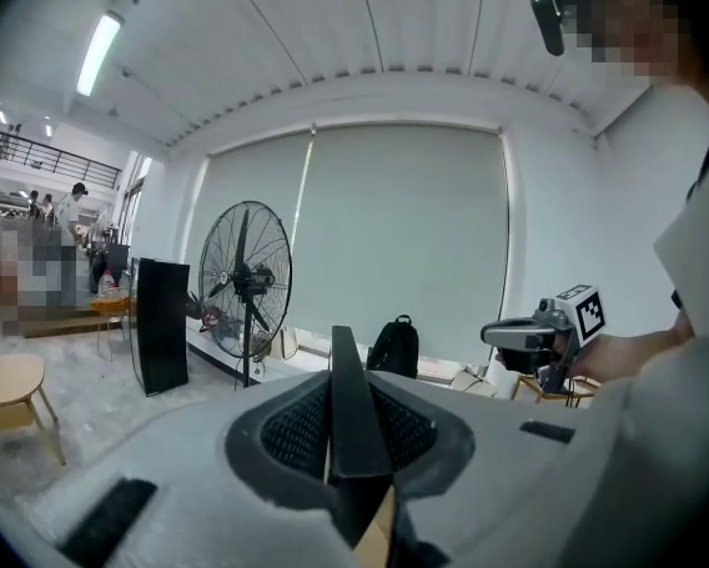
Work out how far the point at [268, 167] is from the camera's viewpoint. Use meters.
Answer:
roughly 1.67 metres
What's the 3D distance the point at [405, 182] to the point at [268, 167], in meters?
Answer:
roughly 1.40 metres
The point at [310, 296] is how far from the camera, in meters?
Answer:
roughly 1.54 metres
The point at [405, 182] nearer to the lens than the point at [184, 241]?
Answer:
yes
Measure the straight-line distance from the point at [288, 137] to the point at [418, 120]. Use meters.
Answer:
roughly 1.32 metres
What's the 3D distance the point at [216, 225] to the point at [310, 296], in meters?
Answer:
roughly 0.88 metres
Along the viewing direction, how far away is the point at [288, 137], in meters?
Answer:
roughly 1.63 metres
